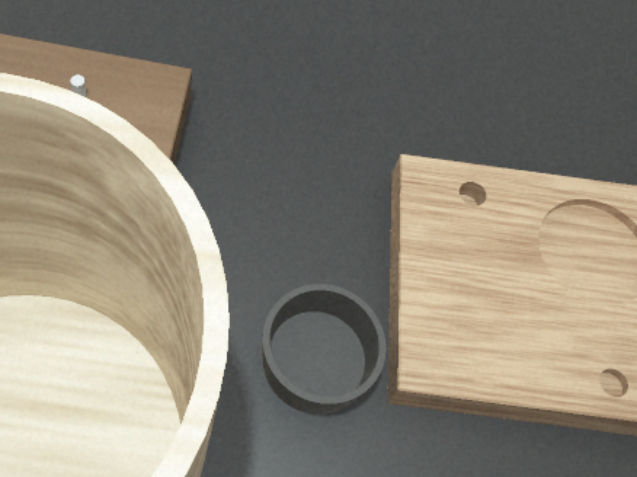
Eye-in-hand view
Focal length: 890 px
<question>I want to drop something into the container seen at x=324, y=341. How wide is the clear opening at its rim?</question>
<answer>~30 mm.</answer>
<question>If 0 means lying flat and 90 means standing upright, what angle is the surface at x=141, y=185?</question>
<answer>~90°.</answer>
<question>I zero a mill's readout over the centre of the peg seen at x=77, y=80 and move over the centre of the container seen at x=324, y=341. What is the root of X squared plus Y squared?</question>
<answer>~107 mm.</answer>
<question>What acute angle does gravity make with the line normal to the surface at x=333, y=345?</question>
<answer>~0°.</answer>
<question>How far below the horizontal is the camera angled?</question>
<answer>~62°.</answer>
